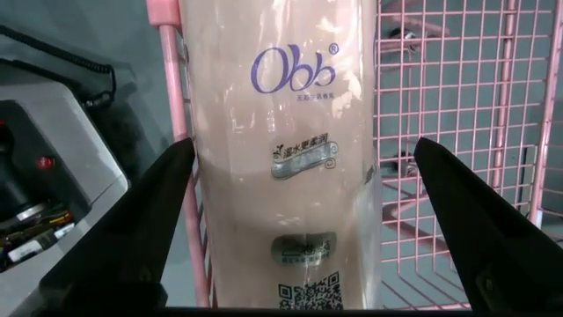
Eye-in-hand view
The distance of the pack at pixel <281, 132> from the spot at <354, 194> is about 4.3 cm.
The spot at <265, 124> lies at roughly 11.6 cm from the camera.
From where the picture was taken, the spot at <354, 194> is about 12.8 cm away.
